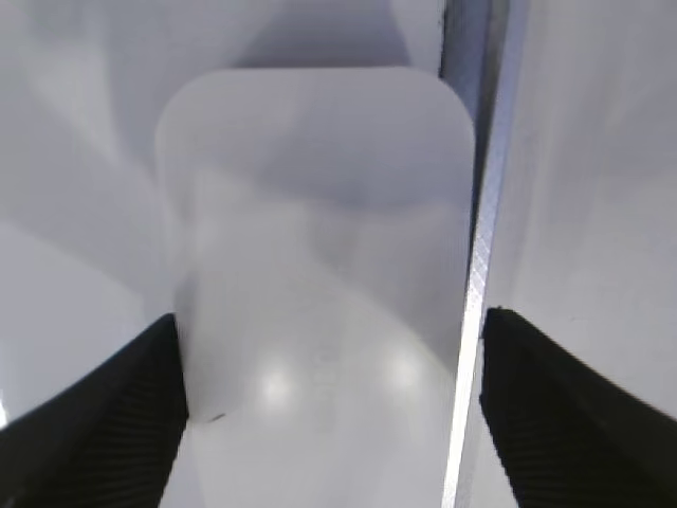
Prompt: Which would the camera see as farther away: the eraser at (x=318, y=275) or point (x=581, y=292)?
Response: Point (x=581, y=292)

